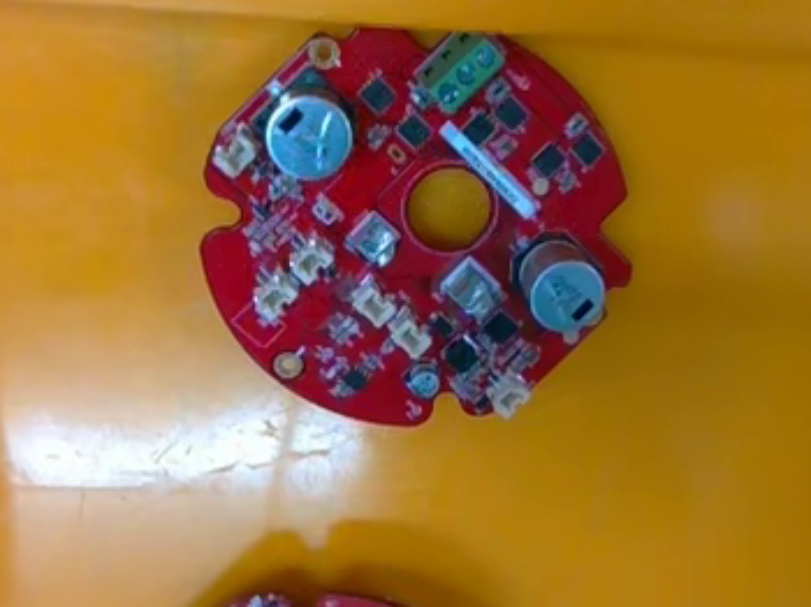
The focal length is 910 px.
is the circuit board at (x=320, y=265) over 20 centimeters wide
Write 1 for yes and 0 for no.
0
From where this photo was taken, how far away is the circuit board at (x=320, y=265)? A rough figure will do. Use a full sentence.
The distance from the camera to the circuit board at (x=320, y=265) is 0.19 meters.
